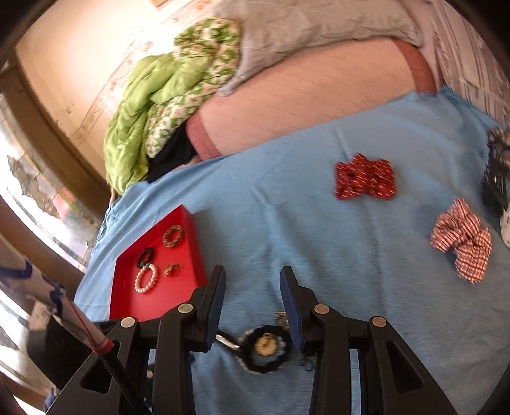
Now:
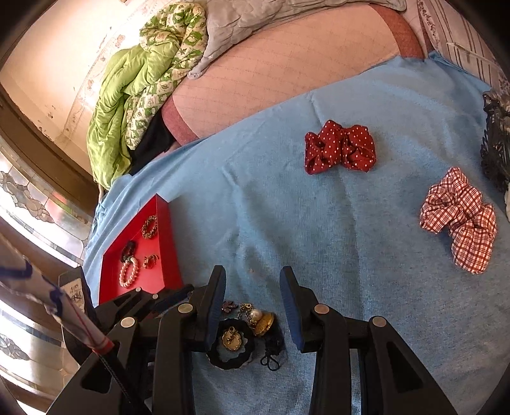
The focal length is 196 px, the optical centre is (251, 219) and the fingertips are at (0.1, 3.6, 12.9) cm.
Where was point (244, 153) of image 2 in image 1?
[274, 174]
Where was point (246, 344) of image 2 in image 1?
[284, 347]
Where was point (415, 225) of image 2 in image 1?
[427, 245]
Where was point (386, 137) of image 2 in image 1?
[403, 170]
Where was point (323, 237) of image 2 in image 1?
[351, 255]
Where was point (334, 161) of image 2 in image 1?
[362, 190]
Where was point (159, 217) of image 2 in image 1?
[184, 228]
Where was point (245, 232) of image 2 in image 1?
[279, 248]
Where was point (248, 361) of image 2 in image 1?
[283, 364]
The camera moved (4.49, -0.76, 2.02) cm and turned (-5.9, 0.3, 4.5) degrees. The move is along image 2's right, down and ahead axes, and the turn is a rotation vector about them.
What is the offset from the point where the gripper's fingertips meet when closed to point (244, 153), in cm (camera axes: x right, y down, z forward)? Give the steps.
Same point in image 1: (274, 174)
Lens distortion: small
With the camera's turn undone = (274, 174) rotated by (5.9, -0.3, -4.5) degrees = (269, 151)
Shift in x = 269 - 244 = 25 px
Pixels from centre = 269 - 251 = 18 px
Depth = (focal length × move right - pixels from centre × move ahead) / shift = (196 × 4.49 - 18 × 2.02) / 25 = (880.04 - 36.36) / 25 = 843.68 / 25 = 33.7 cm
Right of the camera ≈ -1.3 cm
Down from the camera ≈ -12.0 cm
From the fingertips = (right, down, depth) - fingertips = (-1.3, -12.0, 33.7) - (0.1, 3.6, 12.9) = (-1.4, -15.6, 20.8) cm
Would the fingertips close on that exact spot? no
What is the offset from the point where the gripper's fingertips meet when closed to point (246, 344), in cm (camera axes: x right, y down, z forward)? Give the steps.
Same point in image 1: (284, 347)
Lens distortion: too large to triangulate
Depth by eye ≈ 15.3 cm
Right of the camera ≈ -0.5 cm
Down from the camera ≈ 11.4 cm
From the fingertips = (right, down, depth) - fingertips = (-0.5, 11.4, 15.3) - (0.1, 3.6, 12.9) = (-0.6, 7.8, 2.4) cm
Would the fingertips close on that exact spot? no
